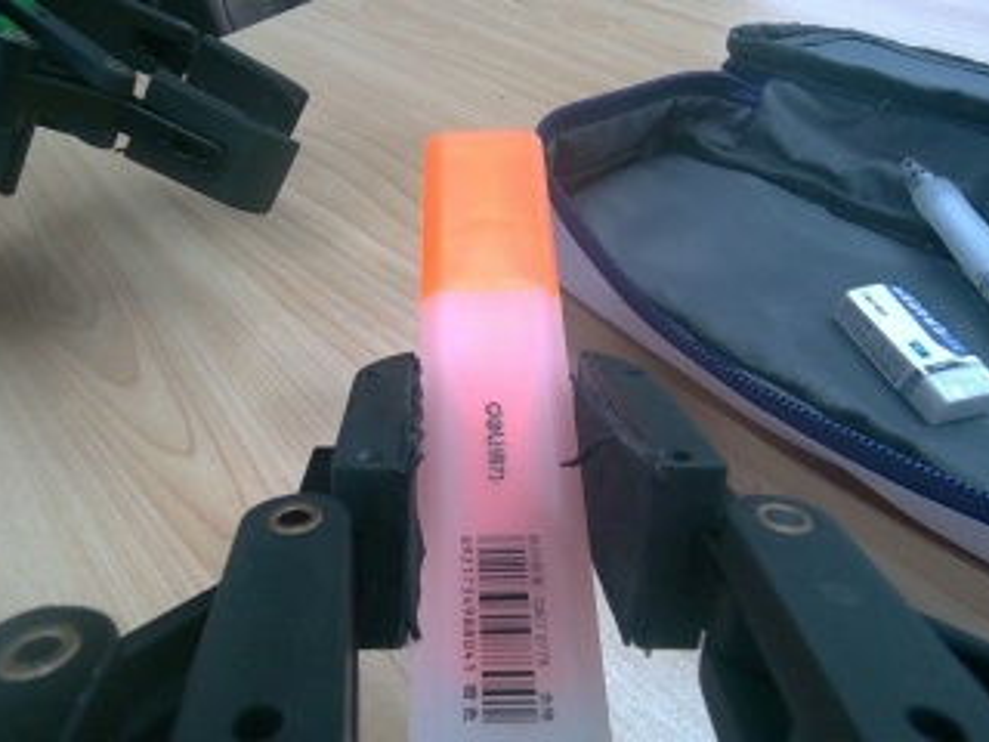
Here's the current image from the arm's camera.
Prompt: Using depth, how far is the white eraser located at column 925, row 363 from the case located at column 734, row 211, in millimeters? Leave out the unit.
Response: 83

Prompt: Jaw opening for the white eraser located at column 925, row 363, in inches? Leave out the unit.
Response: 0.8

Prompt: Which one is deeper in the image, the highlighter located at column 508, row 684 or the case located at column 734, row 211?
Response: case

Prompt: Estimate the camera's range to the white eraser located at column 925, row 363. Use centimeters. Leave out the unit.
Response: 17.4

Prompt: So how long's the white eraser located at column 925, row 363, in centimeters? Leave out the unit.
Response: 4.4

